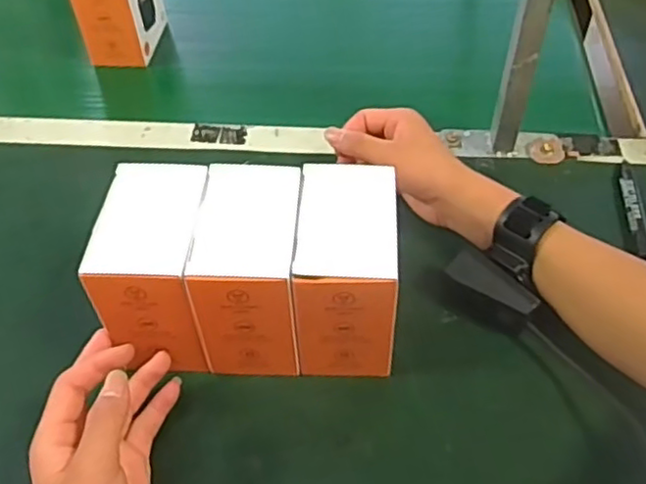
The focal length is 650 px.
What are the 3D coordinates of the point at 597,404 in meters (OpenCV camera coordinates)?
(0.180, 0.107, 0.427)

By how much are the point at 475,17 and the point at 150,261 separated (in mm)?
698

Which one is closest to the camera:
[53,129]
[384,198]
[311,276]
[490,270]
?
[311,276]

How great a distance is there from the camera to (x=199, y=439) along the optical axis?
42.6 centimetres

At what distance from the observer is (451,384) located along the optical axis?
45.5 cm

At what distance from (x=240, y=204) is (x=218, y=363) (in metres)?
0.115

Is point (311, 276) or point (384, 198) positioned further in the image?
point (384, 198)

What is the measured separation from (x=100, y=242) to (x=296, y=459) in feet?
0.608

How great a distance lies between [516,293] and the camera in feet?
1.506

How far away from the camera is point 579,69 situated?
730mm

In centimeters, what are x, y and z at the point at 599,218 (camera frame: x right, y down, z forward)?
(23.2, -1.9, 54.9)

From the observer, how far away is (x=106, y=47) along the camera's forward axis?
704 mm

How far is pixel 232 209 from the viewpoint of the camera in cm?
41.9

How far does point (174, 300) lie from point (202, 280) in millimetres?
26

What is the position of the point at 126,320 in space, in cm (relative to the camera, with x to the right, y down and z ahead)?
(-12.6, 5.1, 41.5)

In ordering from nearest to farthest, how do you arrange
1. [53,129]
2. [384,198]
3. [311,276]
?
1. [311,276]
2. [384,198]
3. [53,129]

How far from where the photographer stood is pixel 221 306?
15.79 inches

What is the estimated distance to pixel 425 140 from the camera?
513 mm

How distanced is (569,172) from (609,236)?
79 mm

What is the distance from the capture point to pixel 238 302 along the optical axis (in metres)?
0.397

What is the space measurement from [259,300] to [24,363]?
203 mm

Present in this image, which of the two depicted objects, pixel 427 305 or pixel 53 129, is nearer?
pixel 427 305

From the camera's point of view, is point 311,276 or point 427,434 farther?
point 427,434
